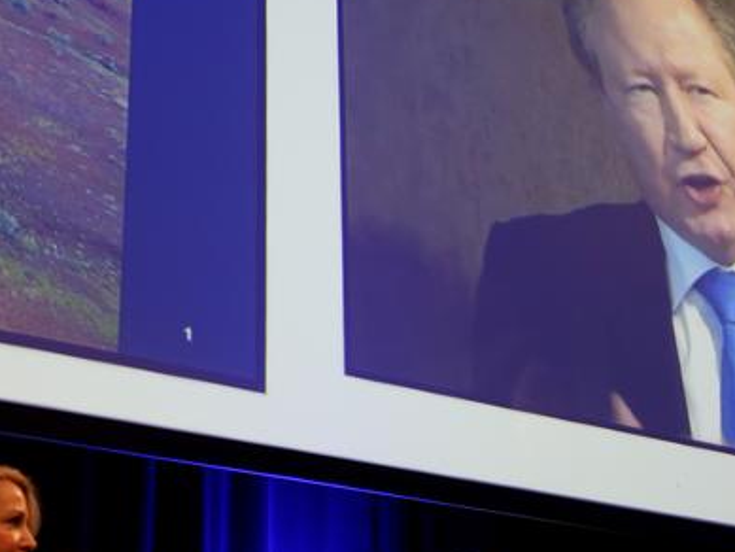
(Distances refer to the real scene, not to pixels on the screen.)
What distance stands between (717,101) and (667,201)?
1.07 ft

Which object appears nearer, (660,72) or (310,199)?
(310,199)

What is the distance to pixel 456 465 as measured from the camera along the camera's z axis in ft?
8.93

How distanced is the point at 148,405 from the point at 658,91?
146cm

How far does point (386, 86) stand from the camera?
2980mm

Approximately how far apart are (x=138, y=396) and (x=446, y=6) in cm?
113

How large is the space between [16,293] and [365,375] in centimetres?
61

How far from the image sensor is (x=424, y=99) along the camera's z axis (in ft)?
9.94

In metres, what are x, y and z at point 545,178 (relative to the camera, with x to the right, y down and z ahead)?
(0.34, -0.18, 3.14)

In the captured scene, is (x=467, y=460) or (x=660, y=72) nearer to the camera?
(x=467, y=460)

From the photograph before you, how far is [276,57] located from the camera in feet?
9.39

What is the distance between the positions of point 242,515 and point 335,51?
1390 millimetres

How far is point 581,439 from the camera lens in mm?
2910

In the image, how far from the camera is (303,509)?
4051 millimetres

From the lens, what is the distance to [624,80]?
3373 millimetres

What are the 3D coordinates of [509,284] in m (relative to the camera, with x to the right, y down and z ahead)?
(0.25, 0.02, 2.98)

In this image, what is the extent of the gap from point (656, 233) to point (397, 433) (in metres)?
0.83

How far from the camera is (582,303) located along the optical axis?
10.1ft

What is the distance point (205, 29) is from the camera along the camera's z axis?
2794 mm

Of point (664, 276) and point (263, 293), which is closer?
point (263, 293)

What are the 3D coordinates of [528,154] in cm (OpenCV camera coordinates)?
(30, -23, 314)
